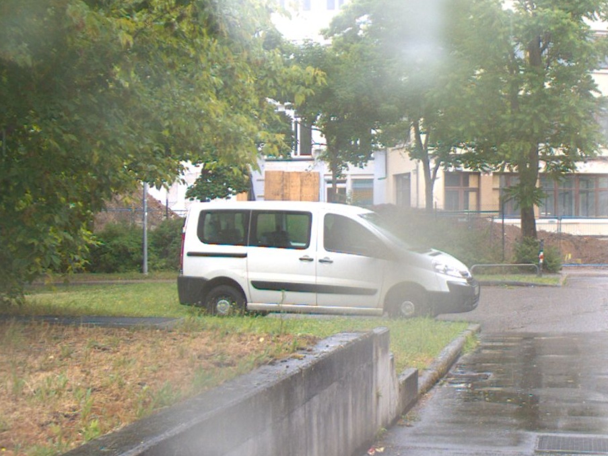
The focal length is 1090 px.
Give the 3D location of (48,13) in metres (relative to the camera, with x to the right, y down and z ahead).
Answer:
(-1.79, -1.44, 7.78)

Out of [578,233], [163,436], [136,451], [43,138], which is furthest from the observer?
[578,233]

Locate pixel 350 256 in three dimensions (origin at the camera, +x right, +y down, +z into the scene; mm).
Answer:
(723, 429, 16936)

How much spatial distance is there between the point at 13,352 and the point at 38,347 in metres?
0.25

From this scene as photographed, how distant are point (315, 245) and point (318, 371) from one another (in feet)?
35.9

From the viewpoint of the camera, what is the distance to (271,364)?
6.09 meters

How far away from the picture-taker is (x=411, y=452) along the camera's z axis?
25.0ft

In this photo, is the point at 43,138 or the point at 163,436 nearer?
the point at 163,436

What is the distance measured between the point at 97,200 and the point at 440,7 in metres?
31.6

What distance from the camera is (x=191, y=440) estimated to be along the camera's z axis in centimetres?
428

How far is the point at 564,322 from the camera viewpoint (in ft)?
55.7

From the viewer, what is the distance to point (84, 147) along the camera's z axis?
8.48 m

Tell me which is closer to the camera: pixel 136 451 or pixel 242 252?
pixel 136 451

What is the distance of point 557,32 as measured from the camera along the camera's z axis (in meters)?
30.5

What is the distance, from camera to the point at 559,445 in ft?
25.7

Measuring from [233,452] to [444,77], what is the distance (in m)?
27.7

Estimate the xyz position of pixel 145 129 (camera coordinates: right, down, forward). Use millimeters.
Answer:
(-1261, -746, 8754)

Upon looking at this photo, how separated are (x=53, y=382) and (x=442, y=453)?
3.39 meters

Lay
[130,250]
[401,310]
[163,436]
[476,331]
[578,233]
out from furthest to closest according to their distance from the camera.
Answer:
[578,233]
[130,250]
[401,310]
[476,331]
[163,436]

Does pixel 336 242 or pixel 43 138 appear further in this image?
pixel 336 242

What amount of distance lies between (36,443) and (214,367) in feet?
6.56

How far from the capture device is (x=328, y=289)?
1701 centimetres

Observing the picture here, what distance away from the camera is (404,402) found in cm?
898
